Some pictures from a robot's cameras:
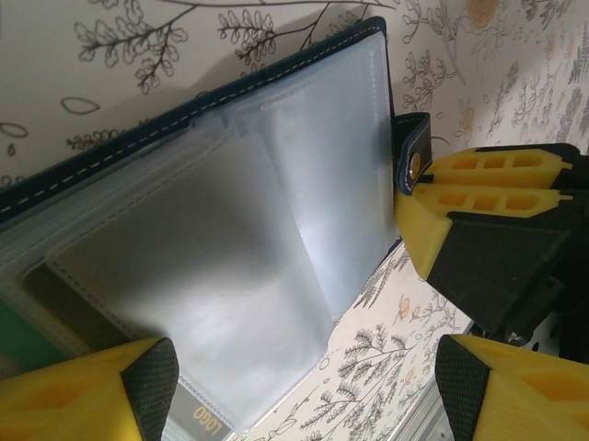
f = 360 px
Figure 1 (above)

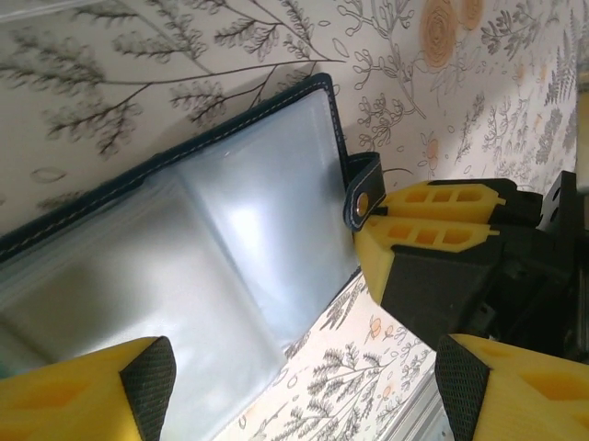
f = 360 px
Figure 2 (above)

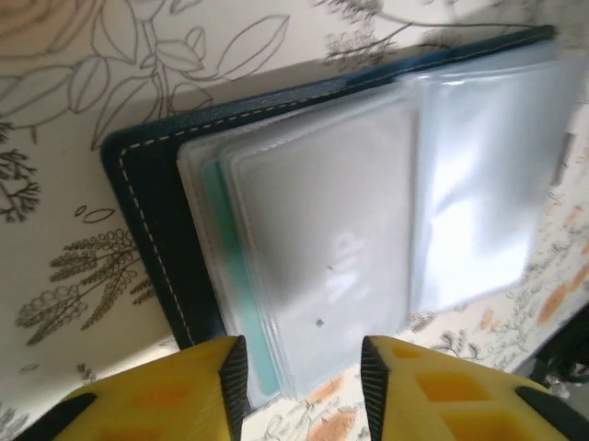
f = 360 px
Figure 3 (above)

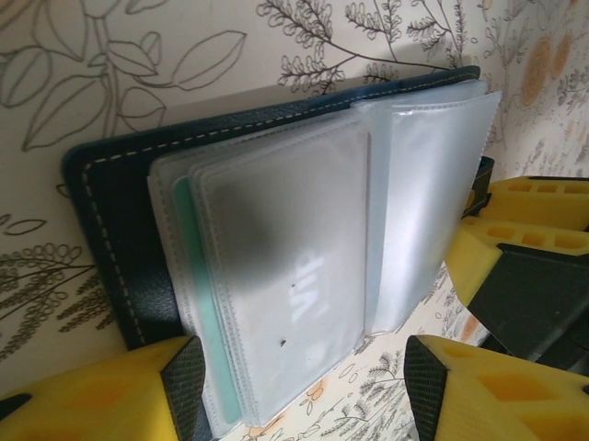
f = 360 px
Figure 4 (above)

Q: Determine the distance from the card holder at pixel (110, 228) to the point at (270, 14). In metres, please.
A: Around 0.061 metres, point to point.
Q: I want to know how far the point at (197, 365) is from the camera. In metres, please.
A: Estimated at 0.089 metres.
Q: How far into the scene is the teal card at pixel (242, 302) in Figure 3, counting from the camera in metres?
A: That's 0.093 metres.
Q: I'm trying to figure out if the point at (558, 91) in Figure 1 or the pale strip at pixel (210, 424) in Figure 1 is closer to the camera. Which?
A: It's the pale strip at pixel (210, 424) in Figure 1.
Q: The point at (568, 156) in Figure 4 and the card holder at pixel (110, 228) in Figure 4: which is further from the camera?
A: Looks like the point at (568, 156) in Figure 4.
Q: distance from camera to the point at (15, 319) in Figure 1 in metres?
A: Approximately 0.071 metres.
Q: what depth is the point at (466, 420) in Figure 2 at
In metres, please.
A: 0.079 metres or so.
